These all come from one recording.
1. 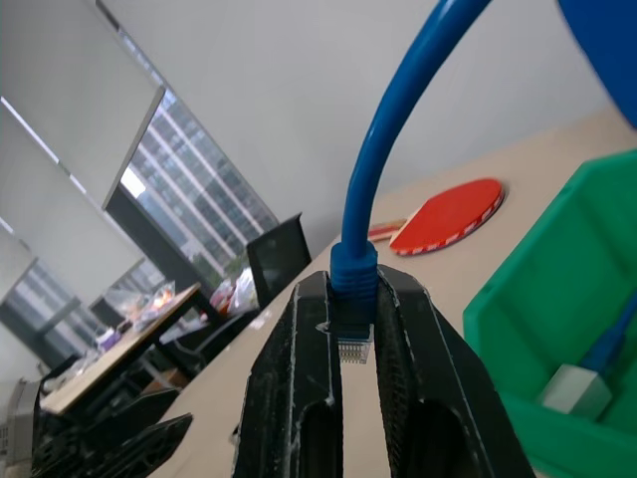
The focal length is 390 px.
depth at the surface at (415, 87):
3 in
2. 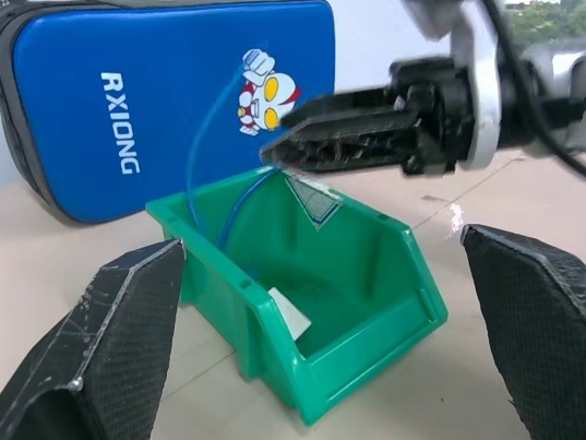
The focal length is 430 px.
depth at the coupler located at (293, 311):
11 in
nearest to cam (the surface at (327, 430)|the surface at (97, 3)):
the surface at (327, 430)
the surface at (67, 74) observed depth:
13 in
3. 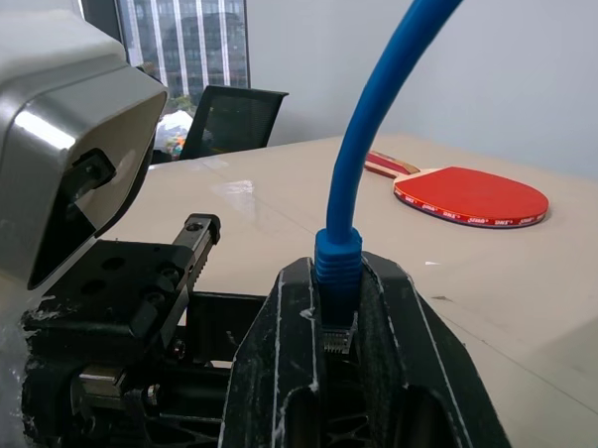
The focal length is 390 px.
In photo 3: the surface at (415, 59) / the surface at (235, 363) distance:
2 in
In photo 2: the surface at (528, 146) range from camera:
9 in
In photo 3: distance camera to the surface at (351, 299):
3 in
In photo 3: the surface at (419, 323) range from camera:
3 in
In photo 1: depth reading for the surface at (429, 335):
3 in
